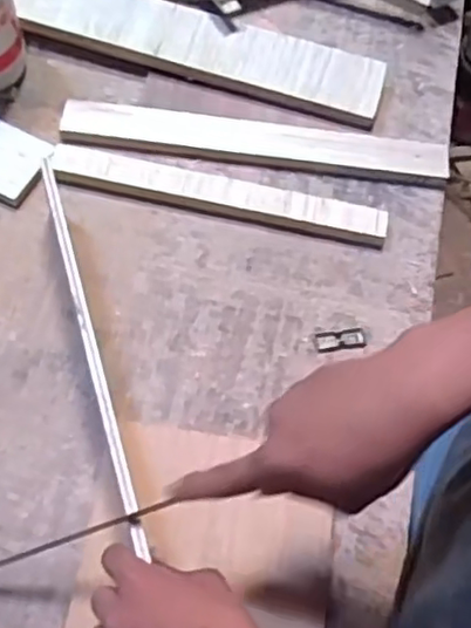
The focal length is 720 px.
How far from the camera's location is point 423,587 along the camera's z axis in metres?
0.443

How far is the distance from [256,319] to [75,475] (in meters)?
0.207

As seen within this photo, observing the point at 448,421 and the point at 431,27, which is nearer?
the point at 448,421

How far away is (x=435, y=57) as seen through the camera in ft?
2.679

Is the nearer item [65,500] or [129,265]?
[65,500]

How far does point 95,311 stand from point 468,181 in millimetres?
1272

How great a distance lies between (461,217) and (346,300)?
3.773ft

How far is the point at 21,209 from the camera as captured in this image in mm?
672

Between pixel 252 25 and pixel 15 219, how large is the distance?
33.2 centimetres

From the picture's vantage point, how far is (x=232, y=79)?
2.419 feet

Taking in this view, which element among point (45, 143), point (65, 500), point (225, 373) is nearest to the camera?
point (65, 500)

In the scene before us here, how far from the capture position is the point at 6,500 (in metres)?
0.556

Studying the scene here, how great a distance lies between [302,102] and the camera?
0.734m

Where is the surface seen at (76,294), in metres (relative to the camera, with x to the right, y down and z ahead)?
(-0.123, -0.015, 0.548)

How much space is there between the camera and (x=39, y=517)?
55.1 cm

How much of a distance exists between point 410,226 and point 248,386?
23.2 centimetres

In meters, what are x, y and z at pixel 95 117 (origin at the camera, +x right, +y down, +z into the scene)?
(-0.141, -0.198, 0.714)

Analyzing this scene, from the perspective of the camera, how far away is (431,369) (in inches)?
14.58

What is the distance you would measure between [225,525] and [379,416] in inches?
8.70

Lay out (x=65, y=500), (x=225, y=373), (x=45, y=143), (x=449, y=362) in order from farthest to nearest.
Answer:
1. (x=45, y=143)
2. (x=225, y=373)
3. (x=65, y=500)
4. (x=449, y=362)

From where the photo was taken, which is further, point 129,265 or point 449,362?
point 129,265

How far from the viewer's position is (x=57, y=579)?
1.749ft

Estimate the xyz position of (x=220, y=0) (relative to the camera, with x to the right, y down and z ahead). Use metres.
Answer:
(-0.016, -0.327, 0.747)
